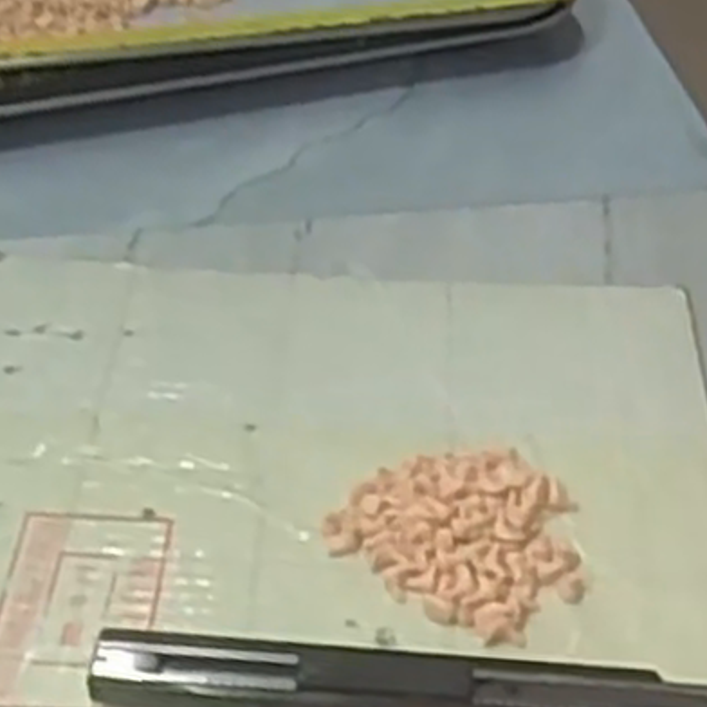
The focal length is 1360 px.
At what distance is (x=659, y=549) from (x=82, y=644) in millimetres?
133

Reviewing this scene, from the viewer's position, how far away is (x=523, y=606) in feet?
0.981

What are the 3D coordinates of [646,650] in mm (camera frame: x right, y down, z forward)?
(64, 65, 294)

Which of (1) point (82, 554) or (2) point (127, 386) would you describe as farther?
(2) point (127, 386)

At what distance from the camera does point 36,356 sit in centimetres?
36.3

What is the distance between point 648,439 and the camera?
1.108 ft

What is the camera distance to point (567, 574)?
0.304 metres

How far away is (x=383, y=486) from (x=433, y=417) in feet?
0.094

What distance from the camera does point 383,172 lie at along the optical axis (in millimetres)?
428

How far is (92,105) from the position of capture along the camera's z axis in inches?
17.09

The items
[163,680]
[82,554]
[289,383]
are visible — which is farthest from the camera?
[289,383]

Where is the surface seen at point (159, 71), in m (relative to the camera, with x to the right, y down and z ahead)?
(-0.061, -0.088, 0.427)

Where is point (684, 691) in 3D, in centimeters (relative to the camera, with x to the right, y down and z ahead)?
(6.8, 7.0, 27.8)

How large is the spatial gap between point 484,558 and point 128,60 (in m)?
0.207

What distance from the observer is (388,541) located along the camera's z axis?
0.311 meters

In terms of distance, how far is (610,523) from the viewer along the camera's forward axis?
1.052ft

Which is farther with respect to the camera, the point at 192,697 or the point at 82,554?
the point at 82,554

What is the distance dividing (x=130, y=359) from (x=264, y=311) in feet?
0.128

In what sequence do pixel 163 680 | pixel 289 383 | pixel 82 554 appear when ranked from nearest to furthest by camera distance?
pixel 163 680 → pixel 82 554 → pixel 289 383

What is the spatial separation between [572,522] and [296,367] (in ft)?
0.277

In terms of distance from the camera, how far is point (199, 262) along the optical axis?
1.291 ft

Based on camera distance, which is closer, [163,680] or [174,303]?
[163,680]

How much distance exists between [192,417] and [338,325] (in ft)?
0.160
